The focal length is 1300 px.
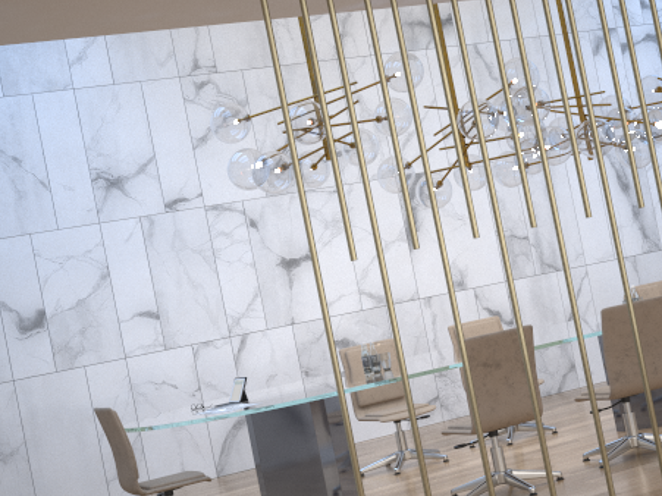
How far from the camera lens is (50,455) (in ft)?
38.0

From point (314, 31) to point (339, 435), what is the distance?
550 centimetres

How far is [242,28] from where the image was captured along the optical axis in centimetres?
1267

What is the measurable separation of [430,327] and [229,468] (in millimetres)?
2475

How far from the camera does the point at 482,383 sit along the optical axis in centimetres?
774

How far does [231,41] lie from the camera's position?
497 inches

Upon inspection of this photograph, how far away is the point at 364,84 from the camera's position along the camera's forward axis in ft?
42.9

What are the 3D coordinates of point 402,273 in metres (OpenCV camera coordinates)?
(0.72, 0.26, 12.98)

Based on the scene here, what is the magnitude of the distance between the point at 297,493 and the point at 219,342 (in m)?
3.93

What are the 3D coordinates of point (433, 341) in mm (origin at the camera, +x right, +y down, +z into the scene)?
(1033, 936, 13012)

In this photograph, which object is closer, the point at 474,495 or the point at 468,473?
the point at 474,495

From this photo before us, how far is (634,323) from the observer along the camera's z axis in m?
4.80

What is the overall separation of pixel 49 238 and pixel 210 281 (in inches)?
60.0

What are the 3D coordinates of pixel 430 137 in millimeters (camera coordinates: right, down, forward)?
(1022, -1130, 13265)

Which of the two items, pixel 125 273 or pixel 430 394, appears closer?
pixel 125 273

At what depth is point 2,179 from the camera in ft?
38.4

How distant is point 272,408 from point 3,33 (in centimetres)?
355

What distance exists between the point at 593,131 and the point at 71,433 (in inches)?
309

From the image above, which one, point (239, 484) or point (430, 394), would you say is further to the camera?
point (430, 394)

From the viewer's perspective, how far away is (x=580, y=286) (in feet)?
44.9

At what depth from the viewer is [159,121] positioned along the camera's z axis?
12270 millimetres

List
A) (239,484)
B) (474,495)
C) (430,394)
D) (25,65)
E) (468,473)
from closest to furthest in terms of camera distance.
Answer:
1. (474,495)
2. (468,473)
3. (239,484)
4. (25,65)
5. (430,394)

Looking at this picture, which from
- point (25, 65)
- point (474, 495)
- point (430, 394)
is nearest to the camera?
point (474, 495)
